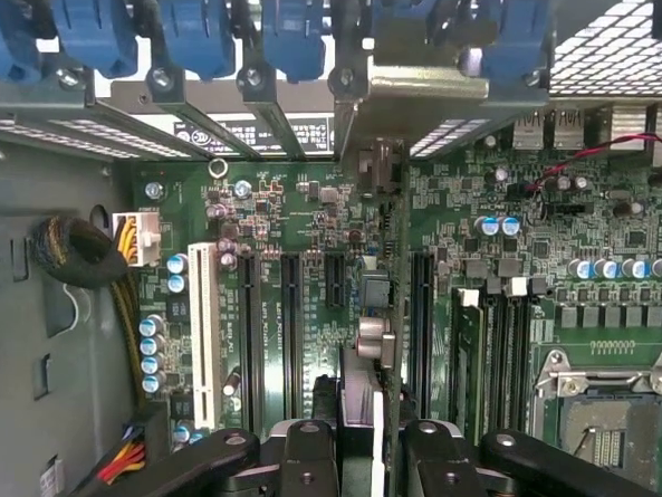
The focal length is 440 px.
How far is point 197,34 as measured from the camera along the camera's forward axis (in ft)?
0.272

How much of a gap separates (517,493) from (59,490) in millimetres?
162

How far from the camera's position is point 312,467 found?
0.086 m

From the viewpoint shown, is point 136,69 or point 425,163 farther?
point 425,163

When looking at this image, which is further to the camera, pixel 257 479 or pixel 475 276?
pixel 475 276

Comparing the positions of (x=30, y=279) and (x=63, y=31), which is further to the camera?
(x=30, y=279)

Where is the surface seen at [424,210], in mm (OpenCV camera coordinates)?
(44, -18, 206)

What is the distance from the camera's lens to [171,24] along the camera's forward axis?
3.23 inches

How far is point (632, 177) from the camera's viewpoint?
20.4cm

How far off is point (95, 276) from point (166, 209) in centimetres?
6.0

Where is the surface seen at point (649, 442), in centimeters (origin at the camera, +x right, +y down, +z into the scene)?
(15.8, 9.6, 21.3)

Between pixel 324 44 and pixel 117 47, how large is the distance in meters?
0.040

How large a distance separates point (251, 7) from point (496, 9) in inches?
1.86

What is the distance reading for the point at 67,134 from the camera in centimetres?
12.8

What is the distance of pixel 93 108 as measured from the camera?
102 millimetres

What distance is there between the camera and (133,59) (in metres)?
0.091

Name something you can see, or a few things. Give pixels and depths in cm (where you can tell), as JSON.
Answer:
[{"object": "gpu", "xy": [373, 315]}, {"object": "green motherboard", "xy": [314, 221], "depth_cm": 20.7}, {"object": "silvery bracket", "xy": [425, 84]}]

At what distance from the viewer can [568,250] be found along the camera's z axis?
0.207 m
